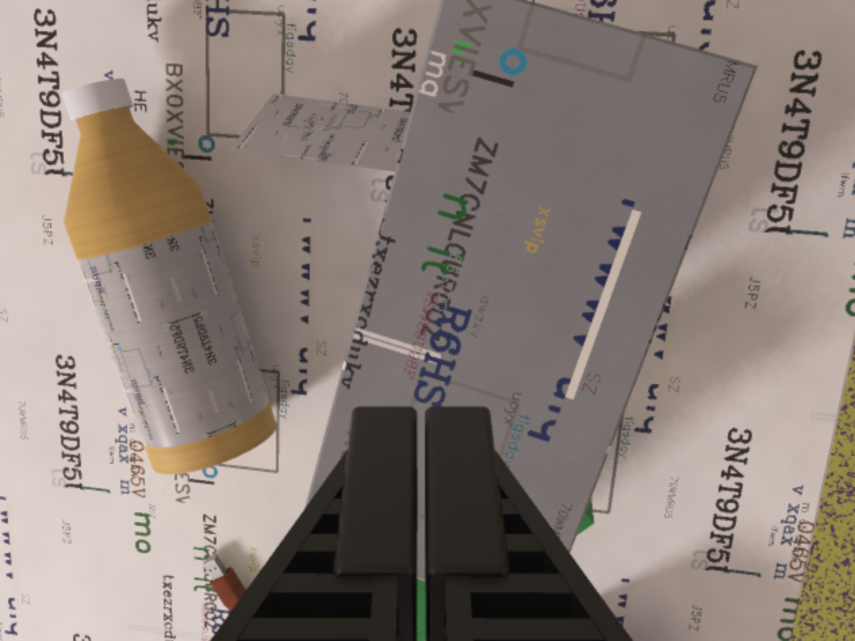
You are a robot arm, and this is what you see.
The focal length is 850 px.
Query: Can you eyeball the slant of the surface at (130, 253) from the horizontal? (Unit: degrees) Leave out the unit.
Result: 13
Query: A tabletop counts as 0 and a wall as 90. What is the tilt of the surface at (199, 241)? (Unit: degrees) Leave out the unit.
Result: 73
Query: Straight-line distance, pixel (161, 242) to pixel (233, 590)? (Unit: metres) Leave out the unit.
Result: 0.224
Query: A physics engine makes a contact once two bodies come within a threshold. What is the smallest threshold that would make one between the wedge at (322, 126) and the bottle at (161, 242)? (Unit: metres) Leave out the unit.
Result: 0.035
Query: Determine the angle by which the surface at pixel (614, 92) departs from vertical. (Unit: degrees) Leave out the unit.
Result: 90
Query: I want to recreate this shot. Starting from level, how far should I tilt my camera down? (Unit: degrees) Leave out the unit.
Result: 73
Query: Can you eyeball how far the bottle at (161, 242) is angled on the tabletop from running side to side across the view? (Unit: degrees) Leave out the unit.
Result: 75
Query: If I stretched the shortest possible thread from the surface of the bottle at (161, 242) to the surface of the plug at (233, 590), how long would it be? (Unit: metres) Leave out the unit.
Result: 0.079
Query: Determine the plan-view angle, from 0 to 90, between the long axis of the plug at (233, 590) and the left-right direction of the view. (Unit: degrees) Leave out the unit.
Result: 62
